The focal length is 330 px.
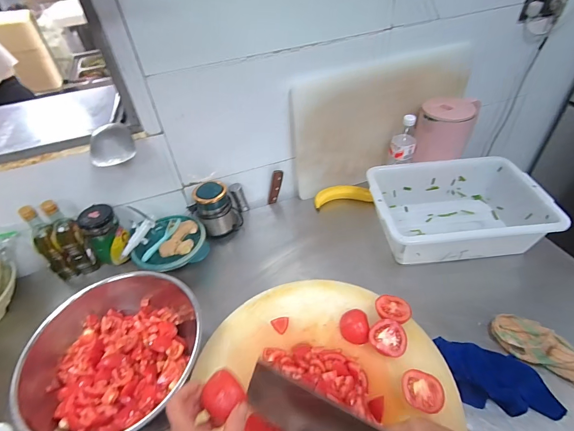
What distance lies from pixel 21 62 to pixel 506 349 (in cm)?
222.5

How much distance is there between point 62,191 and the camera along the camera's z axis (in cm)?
78.8

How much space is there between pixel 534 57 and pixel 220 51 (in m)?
1.00

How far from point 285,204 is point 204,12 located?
1.794ft

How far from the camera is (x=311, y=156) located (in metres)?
0.95

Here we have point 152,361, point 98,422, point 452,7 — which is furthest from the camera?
point 452,7

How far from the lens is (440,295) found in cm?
76.0

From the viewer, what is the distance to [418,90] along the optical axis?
3.079ft

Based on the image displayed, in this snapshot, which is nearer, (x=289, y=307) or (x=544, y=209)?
(x=289, y=307)

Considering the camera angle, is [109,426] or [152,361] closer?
[109,426]

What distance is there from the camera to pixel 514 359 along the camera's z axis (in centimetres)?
60.6

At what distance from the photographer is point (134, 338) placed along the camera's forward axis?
64.6 centimetres

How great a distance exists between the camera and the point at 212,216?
0.88 meters

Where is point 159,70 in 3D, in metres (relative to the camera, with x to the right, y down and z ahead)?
(-0.270, -0.306, 0.697)

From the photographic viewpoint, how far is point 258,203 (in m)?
1.00

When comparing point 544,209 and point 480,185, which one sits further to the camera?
point 480,185

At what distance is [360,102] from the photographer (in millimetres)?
917

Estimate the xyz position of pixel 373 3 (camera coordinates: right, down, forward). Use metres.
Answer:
(0.202, -0.496, 0.767)

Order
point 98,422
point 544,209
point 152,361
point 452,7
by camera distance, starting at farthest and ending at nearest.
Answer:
point 452,7
point 544,209
point 152,361
point 98,422

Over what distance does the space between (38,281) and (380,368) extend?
2.730 feet

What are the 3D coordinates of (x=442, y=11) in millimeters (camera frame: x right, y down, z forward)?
(400, -525, 843)

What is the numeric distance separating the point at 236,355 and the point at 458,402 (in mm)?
377

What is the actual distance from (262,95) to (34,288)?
2.437ft
